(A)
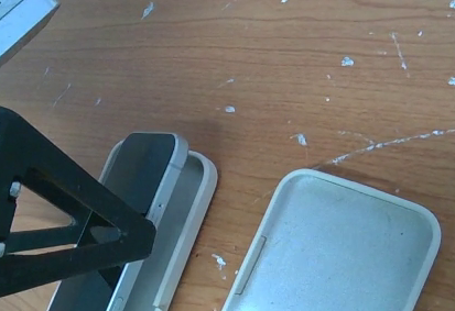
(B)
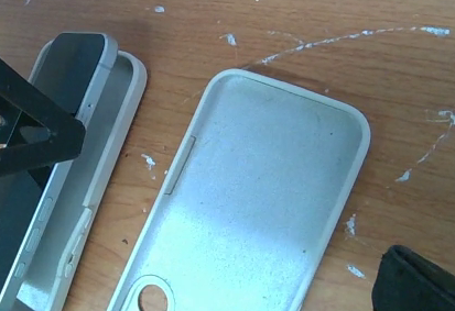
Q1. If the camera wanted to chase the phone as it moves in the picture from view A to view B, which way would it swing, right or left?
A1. Left

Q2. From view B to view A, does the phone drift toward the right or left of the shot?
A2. Right

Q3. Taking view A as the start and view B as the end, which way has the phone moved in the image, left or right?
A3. Left

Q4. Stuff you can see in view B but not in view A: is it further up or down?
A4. Down

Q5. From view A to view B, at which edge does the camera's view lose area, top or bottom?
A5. Top

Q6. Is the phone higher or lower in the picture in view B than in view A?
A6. Higher

